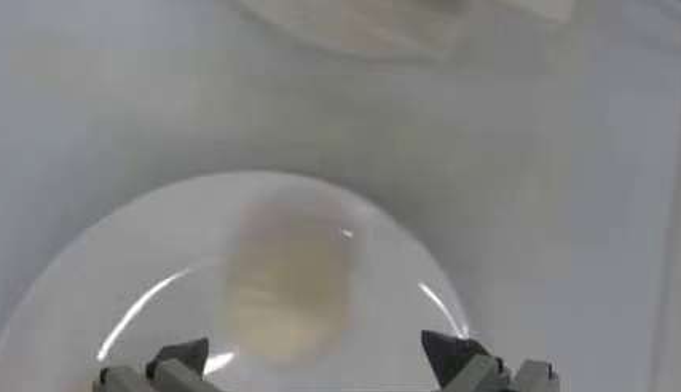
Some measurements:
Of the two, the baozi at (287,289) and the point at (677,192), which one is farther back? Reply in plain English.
Of the pair the baozi at (287,289) and the point at (677,192), the one farther out is the point at (677,192).
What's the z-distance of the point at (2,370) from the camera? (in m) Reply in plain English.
Along the camera's viewing axis, the point at (2,370) is 0.262 metres out.
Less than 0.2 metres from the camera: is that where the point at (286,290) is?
No.
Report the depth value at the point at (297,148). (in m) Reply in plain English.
Looking through the camera, the point at (297,148) is about 0.351 metres away.
